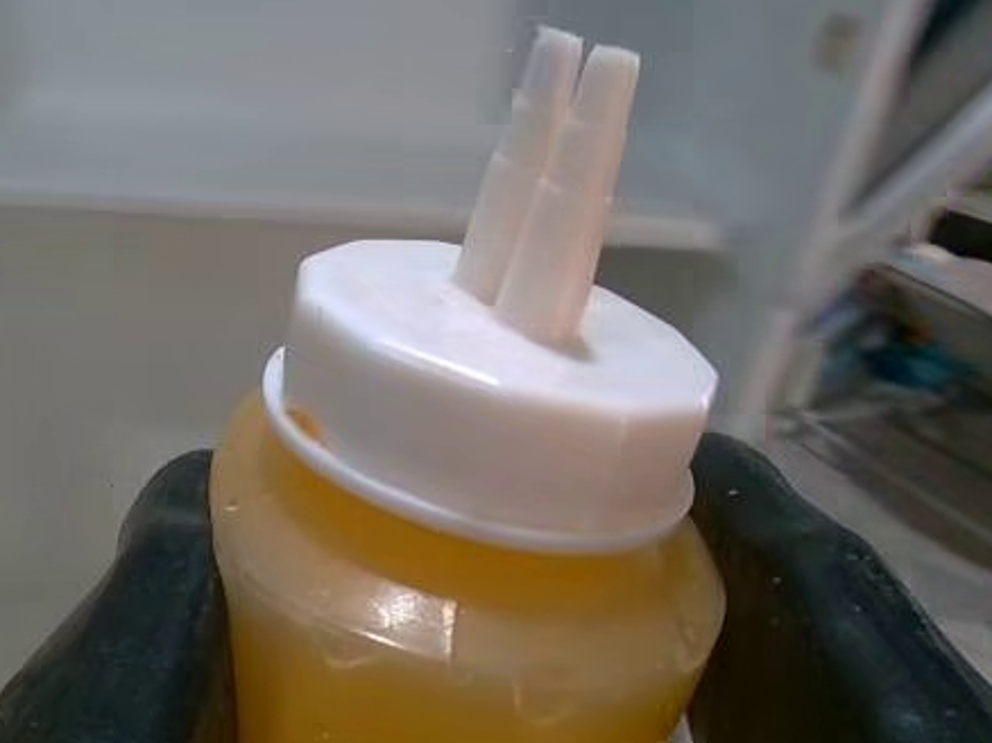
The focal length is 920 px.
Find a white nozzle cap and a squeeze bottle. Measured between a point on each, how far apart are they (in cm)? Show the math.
White nozzle cap: pixel (531, 422), depth ~ 5.8 cm
Squeeze bottle: pixel (476, 603), depth ~ 6.3 cm
Gap across the image ~ 1.3 cm
Depth gap = 6.3 - 5.8 = 0.5 cm
Straight-line distance = sqrt(gap across the image**2 + depth gap**2) = sqrt(1.3**2 + 0.5**2) = 1.4 cm
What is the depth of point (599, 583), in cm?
6.7
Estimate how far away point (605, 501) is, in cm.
6.3
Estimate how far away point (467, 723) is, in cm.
6.3
